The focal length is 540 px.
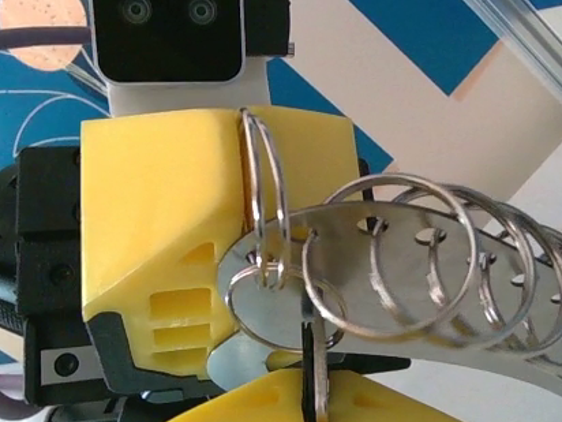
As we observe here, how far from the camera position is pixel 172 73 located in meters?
0.155

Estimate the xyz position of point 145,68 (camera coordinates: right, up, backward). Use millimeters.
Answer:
(-38, 40, -154)

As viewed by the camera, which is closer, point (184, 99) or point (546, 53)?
point (184, 99)

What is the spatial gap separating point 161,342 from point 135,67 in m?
0.087

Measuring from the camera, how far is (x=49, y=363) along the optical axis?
0.461 ft

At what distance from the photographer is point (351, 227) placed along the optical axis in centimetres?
8.2

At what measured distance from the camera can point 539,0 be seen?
0.613 meters

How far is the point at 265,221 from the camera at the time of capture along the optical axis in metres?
0.072

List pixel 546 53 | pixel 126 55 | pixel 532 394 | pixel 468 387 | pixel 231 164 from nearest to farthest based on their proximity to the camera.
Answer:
pixel 231 164 → pixel 126 55 → pixel 532 394 → pixel 468 387 → pixel 546 53

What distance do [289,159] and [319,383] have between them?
0.108 ft

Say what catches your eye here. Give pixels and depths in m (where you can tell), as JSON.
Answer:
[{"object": "small ring", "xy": [269, 290]}, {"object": "key", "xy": [314, 358], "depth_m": 0.080}, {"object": "keyring", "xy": [521, 276]}]

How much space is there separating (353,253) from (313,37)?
24.62 inches

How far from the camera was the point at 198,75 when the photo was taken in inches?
6.18

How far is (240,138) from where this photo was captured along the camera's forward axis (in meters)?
0.073

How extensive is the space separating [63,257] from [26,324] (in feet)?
0.064

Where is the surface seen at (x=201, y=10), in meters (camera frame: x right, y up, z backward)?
(-0.023, 0.058, -0.155)

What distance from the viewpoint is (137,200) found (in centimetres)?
7.9

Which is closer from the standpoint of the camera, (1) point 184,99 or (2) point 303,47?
(1) point 184,99
